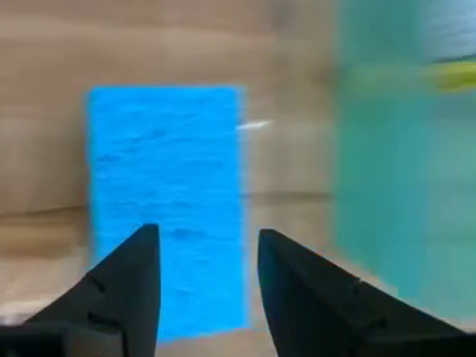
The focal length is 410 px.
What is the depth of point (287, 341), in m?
0.09
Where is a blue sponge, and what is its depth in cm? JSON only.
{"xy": [163, 138], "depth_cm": 14.7}
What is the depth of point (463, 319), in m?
0.27
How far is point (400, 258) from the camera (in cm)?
25.4
